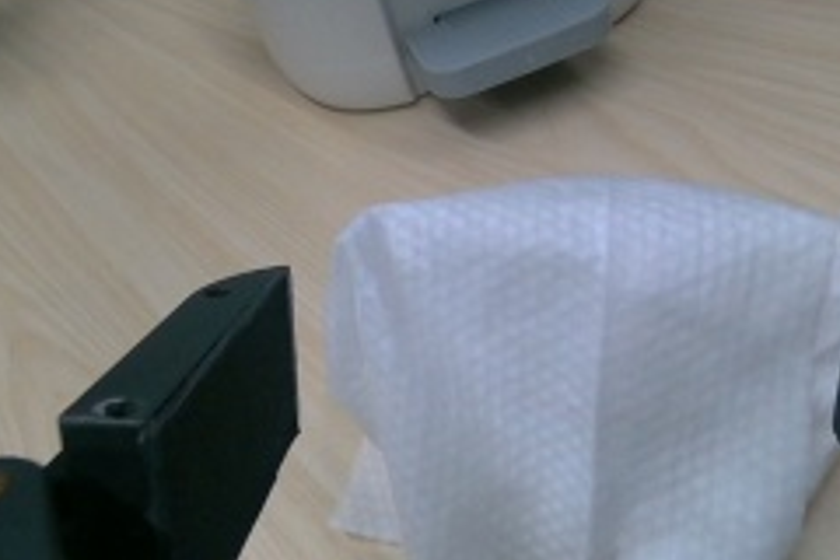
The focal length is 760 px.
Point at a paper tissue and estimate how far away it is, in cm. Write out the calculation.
Position in the image: (589, 327)
Edge pixels: (331, 326), (832, 456)
Size in pixels = √((832 - 331)² + (456 - 326)²) = 518 px
Physical size ≈ 10.1 cm
Distance = focal length × physical size / size in pixels = 760 × 10.1 / 518 = 14.8 cm
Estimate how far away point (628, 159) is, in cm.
24.2
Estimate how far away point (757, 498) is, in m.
0.140
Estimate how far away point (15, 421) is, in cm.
21.8
